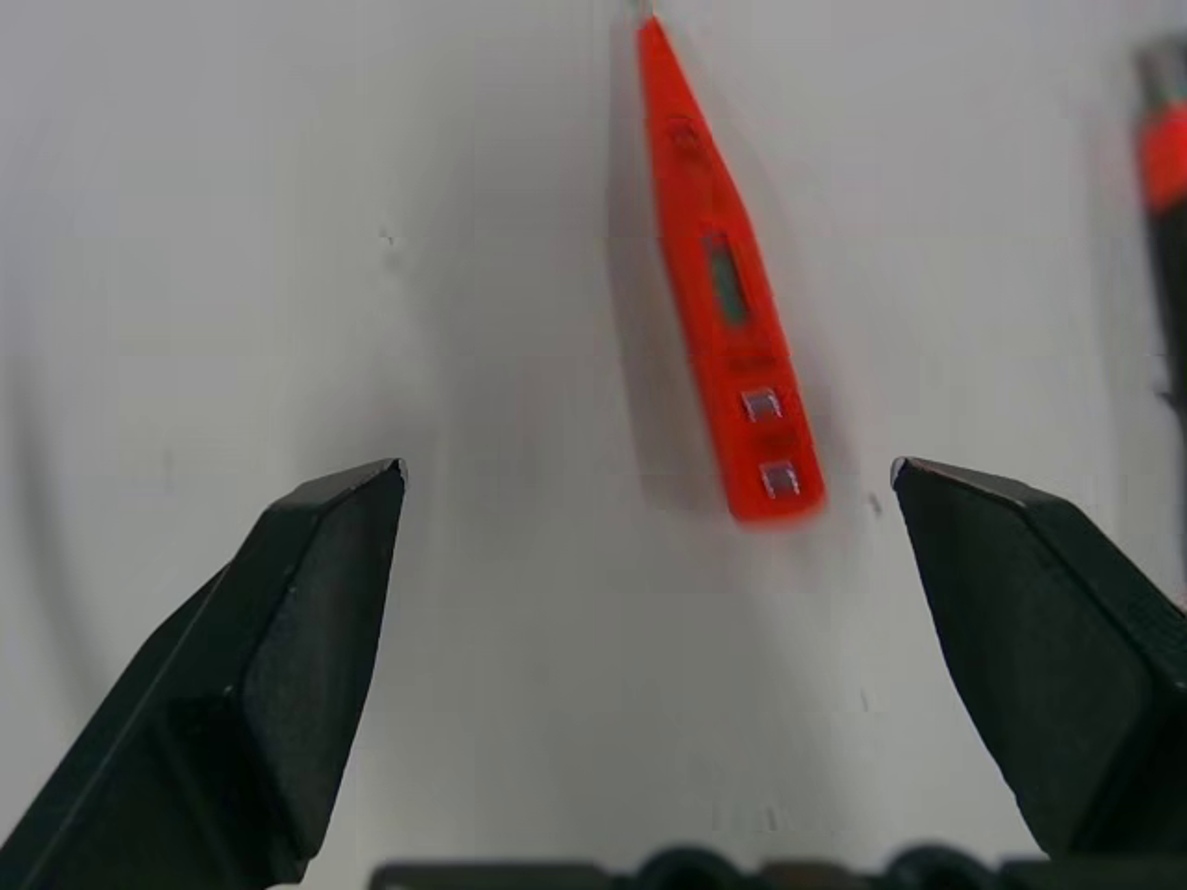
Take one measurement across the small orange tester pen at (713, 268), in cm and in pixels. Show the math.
Actual size ≈ 1.7 cm
Opposite edges: (671, 280), (758, 257)
Size in the image = √((758 − 671)² + (280 − 257)²) = 90 px
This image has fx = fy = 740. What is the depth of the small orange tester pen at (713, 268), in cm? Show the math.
Depth = focal length × actual size ÷ size in the image = 740 × 1.7 ÷ 90 = 14.0 cm
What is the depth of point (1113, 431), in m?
0.14
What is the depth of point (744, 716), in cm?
13.1
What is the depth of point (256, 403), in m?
0.14
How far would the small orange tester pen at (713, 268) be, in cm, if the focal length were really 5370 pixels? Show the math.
Depth = focal length × actual size ÷ size in the image = 5370 × 1.7 ÷ 90 = 101.4 cm
